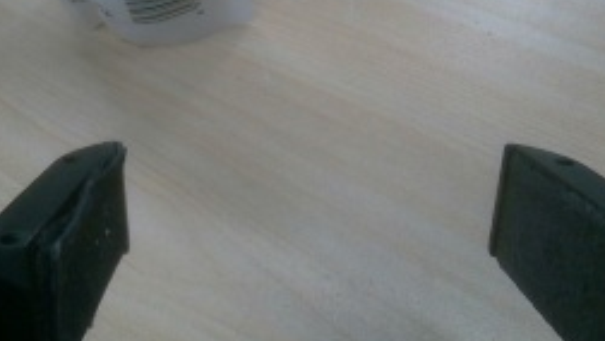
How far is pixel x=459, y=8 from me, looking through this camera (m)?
0.20 m
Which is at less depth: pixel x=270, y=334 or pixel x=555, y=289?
pixel x=555, y=289
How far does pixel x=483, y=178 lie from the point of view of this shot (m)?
0.16 m
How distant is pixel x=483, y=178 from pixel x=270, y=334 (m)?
0.08 m
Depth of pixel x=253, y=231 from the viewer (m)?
0.15 m
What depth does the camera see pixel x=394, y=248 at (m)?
0.15 m
